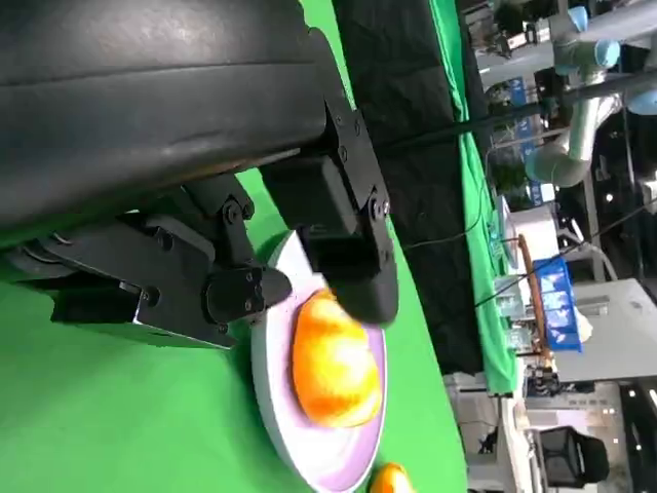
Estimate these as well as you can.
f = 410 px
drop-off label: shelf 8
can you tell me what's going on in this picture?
a black robot gripper is hovering over an orange item on a pale plate, with a cluttered lab or workshop in the background.

How far is the plate at (272, 406) to the surface at (620, 457)? In feet, please. No need to be exact.
18ft.

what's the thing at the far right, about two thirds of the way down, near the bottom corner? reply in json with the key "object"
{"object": "black office chair"}

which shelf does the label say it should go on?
shelf 8

Estimate the camera's range to the surface at (620, 457). In feet, please. No need to be exact.
14ft.

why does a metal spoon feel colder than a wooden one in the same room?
metal conducts heat away from your hand faster than wood does.

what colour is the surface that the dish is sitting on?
bright green

Range to the surface at (533, 247)? In feet, please. No need to be exact.
6ft.

Which of the surface at (414, 149) and the plate at (272, 406) is at the front, depth-wise?
The plate at (272, 406).

